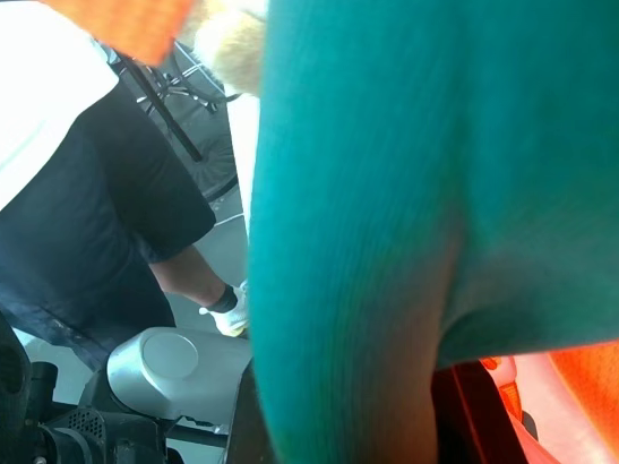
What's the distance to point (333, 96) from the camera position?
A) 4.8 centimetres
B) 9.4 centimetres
A

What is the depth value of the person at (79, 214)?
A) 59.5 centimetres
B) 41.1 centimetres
A

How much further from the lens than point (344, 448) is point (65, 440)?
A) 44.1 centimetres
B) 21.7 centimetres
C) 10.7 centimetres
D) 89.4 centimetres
B

